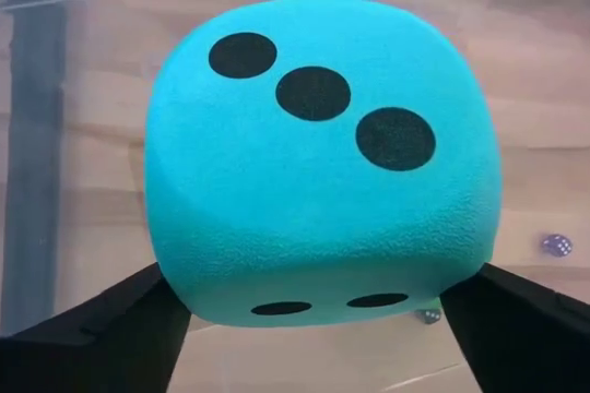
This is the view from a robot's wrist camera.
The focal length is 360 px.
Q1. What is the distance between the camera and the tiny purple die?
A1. approx. 279 mm

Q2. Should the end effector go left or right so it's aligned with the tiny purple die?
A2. right

